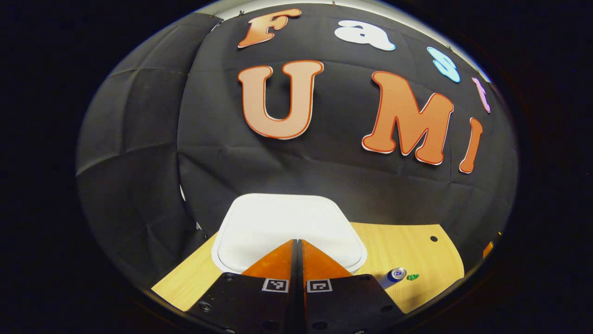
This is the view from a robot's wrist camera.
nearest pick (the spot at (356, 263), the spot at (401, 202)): the spot at (356, 263)
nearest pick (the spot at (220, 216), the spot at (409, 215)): the spot at (409, 215)
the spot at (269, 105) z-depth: 496 mm
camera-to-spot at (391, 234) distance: 564 mm
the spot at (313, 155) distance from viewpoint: 536 mm
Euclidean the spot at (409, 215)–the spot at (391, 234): 141 mm
